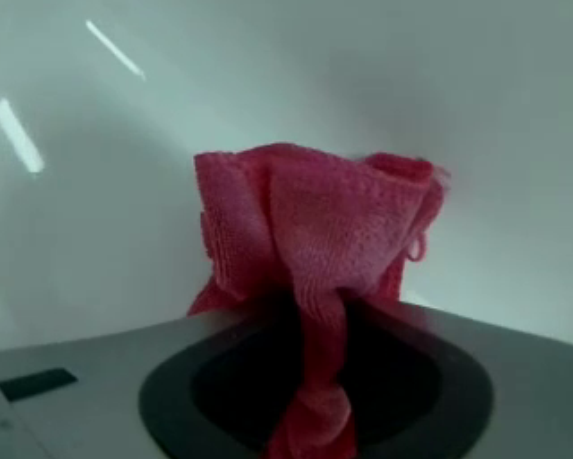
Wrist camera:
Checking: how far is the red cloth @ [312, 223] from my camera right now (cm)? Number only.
8.9
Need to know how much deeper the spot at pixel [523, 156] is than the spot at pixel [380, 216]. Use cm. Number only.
2.5
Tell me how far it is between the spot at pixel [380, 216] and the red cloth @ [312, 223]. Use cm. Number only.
2.3
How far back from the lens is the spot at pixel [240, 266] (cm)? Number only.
10.5
